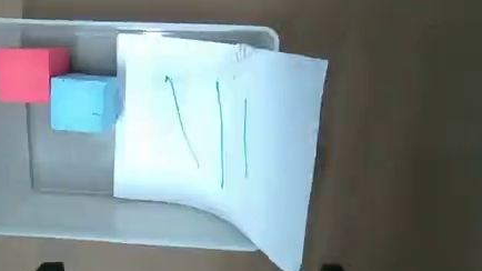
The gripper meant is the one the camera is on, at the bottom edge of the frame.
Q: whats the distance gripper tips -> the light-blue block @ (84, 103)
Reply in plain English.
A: Straight-line range from the fingertips to the light-blue block @ (84, 103): 14.6 inches.
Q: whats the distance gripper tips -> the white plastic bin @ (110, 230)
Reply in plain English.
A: Straight-line range from the fingertips to the white plastic bin: 14.4 inches.
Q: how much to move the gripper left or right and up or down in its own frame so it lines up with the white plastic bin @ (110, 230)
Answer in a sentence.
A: The in-plane displacement from the gripper axis to the white plastic bin @ (110, 230) amounts to 4.8 inches left and 4.2 inches down.
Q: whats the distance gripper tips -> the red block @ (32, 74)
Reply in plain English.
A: Straight-line range from the fingertips to the red block @ (32, 74): 15.6 inches.
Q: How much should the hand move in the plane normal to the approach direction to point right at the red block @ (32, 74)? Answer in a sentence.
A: The sideways and vertical offset from the gripper's axis to the red block @ (32, 74) is 8.0 inches left and 2.8 inches up.
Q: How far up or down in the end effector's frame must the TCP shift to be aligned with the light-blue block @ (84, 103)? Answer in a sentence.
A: The gripper's vertical error to the light-blue block @ (84, 103), expressed in its own frame, is 1.5 inches up.
